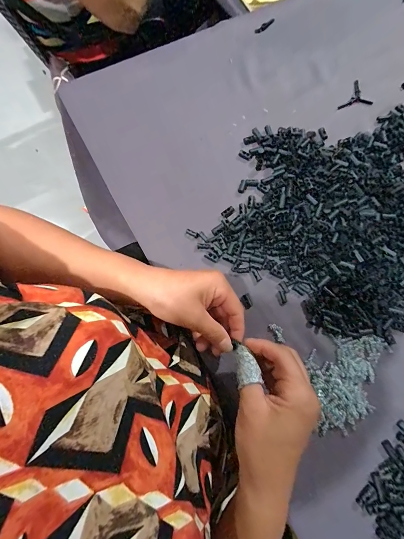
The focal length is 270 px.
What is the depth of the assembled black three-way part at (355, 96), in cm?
43.4
